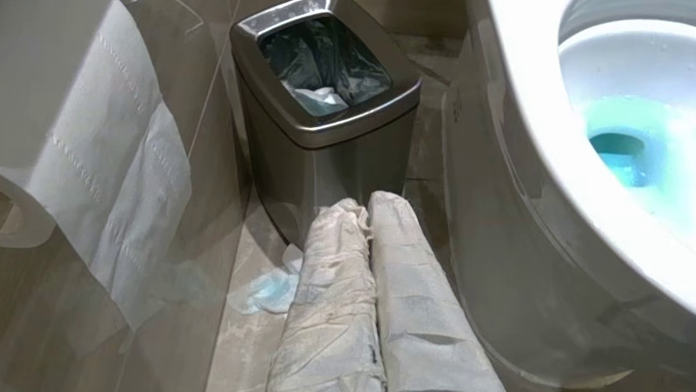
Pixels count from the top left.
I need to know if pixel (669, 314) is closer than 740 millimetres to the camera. Yes
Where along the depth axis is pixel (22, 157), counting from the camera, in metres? That's 0.19 metres.
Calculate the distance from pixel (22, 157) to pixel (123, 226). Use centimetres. They're about 7 centimetres apart.
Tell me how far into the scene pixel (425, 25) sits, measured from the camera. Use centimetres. It's about 117 centimetres away.
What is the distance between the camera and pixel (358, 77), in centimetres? Somewhere near 78 centimetres.
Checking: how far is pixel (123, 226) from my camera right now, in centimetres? It's roughly 26 centimetres from the lens.
